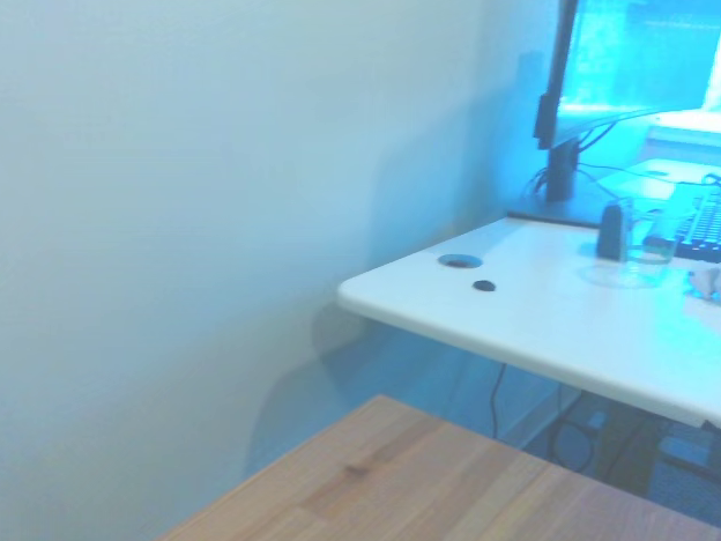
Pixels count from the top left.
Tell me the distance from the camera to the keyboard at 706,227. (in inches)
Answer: 46.7
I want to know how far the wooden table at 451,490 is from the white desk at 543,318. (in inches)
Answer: 13.5
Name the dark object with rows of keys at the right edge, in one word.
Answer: Keyboard
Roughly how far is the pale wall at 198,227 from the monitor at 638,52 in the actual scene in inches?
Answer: 29.9
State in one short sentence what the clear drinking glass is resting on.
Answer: The clear glass is on the white desk.
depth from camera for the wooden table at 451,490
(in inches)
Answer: 21.8
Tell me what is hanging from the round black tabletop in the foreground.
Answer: The foreground tabletop is brown wood, not round or black.
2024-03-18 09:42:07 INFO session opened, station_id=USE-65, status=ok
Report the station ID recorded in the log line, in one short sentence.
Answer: The station ID is USE-65.
